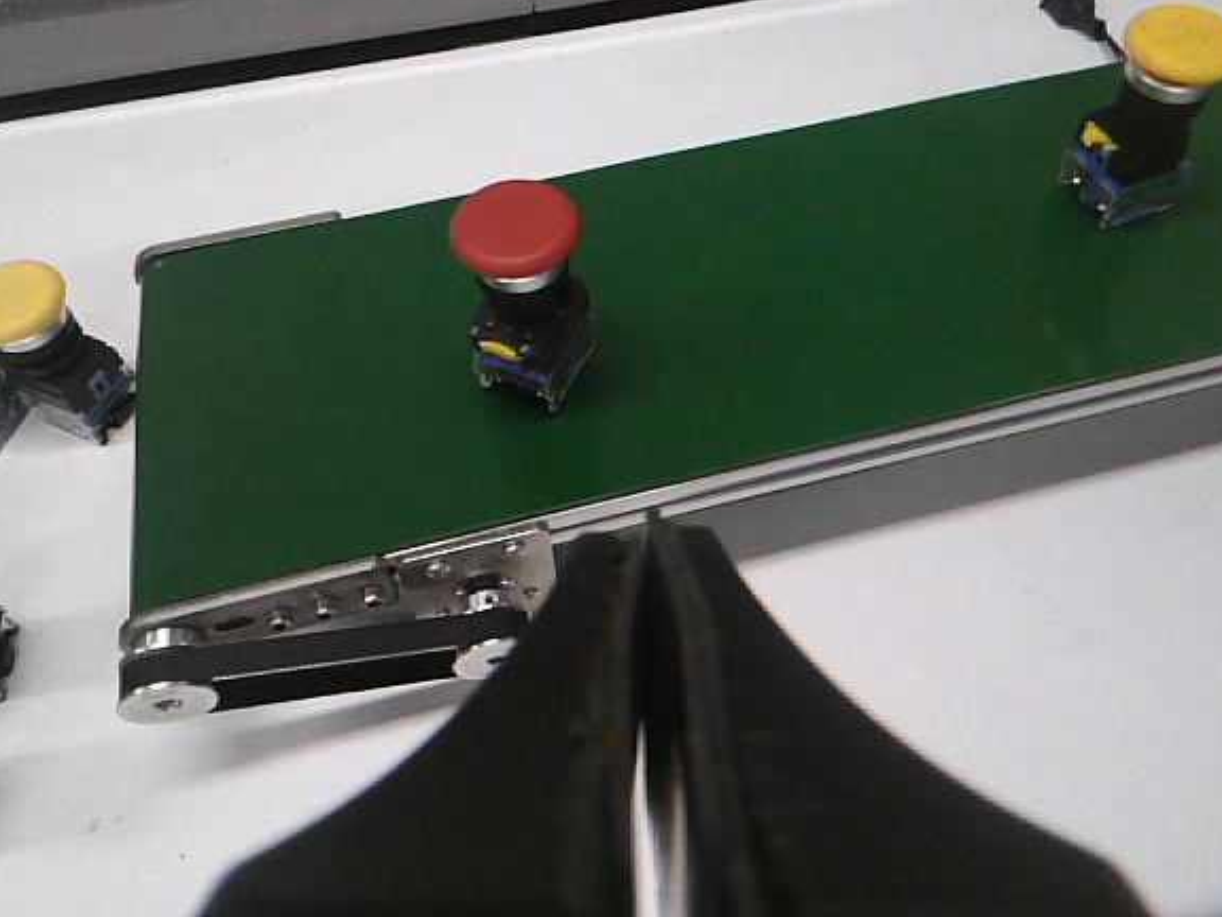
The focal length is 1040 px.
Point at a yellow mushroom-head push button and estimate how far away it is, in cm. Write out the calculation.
Position in the image: (64, 370)
Edges: (14, 384), (78, 323)
Size in the image = √((78 - 14)² + (384 - 323)²) = 88 px
Real size ≈ 3.5 cm
Distance from the camera = focal length × real size / size in the image = 1040 × 3.5 / 88 = 41.4 cm
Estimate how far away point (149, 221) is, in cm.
50.3
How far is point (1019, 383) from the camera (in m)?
0.352
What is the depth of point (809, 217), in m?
0.400
